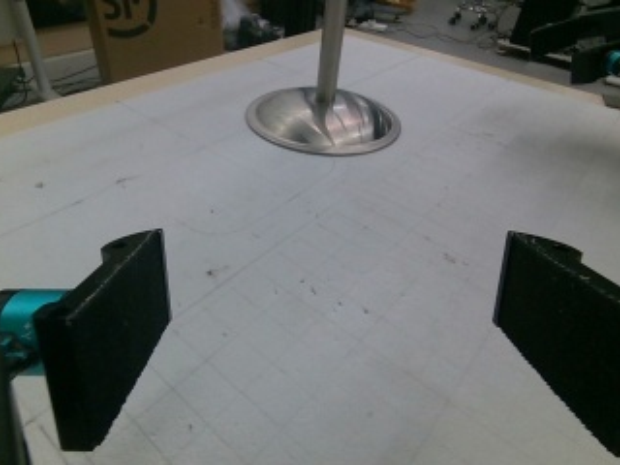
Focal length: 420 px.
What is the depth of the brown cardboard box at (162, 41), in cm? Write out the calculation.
Real size ≈ 54.1 cm
Endpoints: (93, 41), (221, 41)
Apparent size = 221 − 93 = 128 px
Distance = focal length × real size ÷ apparent size = 420 × 54.1 ÷ 128 = 177.5 cm
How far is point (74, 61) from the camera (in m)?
2.30
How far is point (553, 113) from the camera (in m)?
0.46
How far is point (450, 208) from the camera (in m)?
0.30
